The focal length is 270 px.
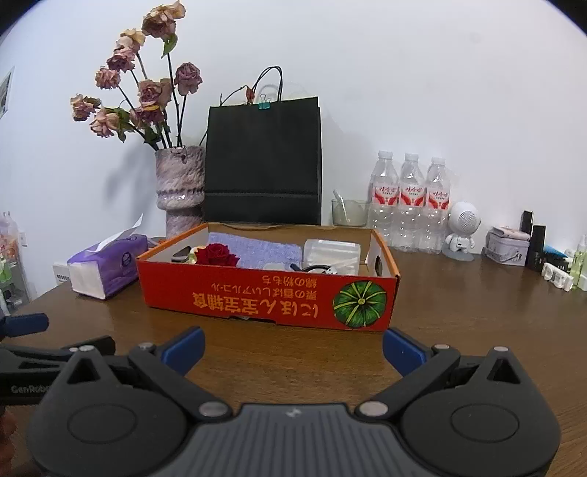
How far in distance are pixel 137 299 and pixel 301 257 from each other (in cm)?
26.0

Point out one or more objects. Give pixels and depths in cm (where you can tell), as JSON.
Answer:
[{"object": "clear plastic case", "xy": [330, 251]}, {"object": "dark cable", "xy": [319, 266]}, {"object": "glass", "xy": [347, 213]}, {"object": "lilac cloth", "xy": [257, 250], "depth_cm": 39.0}, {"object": "orange cardboard box", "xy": [268, 297], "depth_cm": 29.9}, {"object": "purple tissue box", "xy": [106, 266], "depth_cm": 34.6}]

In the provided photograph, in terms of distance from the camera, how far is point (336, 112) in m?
0.557

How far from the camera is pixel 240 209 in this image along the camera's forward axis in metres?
0.563

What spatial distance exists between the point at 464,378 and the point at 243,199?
0.538 metres

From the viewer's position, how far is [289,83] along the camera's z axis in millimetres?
550

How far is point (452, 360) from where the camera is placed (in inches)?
2.91

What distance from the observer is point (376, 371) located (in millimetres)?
236

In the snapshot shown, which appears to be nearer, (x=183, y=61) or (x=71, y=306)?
(x=71, y=306)

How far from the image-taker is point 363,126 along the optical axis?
557 millimetres

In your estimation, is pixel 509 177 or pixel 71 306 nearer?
pixel 71 306

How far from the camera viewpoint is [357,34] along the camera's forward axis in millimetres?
472

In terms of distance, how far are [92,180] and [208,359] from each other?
0.886 meters

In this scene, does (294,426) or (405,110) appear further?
(405,110)

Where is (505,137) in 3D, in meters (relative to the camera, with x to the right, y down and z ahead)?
(0.539, -0.325, 0.484)

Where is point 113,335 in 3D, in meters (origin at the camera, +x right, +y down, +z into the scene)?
(-0.222, 0.087, 0.271)

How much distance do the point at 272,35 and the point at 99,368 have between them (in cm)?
75.4

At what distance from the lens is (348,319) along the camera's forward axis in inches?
11.59
